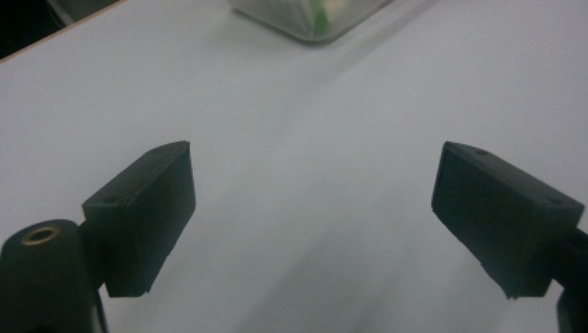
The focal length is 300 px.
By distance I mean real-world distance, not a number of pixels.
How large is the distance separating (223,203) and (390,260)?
0.087 m

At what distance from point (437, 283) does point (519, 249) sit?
0.060 metres

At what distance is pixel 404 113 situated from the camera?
0.182 meters

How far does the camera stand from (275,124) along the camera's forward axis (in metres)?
0.191

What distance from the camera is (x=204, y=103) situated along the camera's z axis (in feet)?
0.700

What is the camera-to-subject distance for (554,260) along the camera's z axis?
6.8 cm

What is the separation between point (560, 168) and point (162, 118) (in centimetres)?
23.3

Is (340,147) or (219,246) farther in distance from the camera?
(340,147)

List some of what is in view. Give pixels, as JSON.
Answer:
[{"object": "clear tray", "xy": [304, 17]}]

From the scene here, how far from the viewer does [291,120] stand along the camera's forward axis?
0.628ft

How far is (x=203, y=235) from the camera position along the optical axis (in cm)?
15.1

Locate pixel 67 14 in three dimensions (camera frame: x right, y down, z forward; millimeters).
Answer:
(-985, -661, 1297)

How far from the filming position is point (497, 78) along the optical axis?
18.9cm

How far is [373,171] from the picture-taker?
160 mm

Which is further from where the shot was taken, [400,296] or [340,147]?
[340,147]

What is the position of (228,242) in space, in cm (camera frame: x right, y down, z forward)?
(-3.2, 3.7, 14.7)

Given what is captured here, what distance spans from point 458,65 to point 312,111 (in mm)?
104
